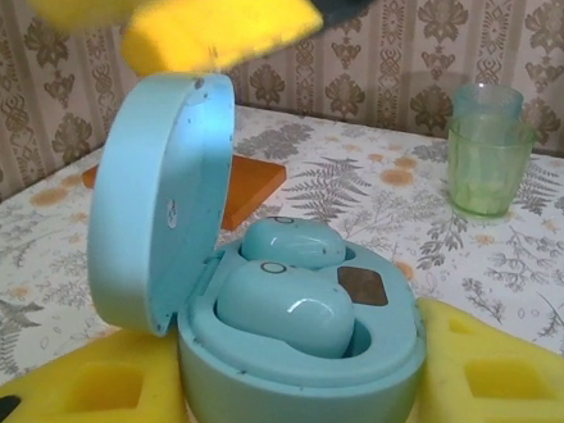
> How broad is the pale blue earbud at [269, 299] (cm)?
1.1 cm
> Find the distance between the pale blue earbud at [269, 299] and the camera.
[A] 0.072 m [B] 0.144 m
[A]
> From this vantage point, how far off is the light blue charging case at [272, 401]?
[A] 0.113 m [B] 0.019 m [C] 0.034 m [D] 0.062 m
[D]
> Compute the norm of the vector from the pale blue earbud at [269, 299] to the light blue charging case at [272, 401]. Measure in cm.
1.4 cm
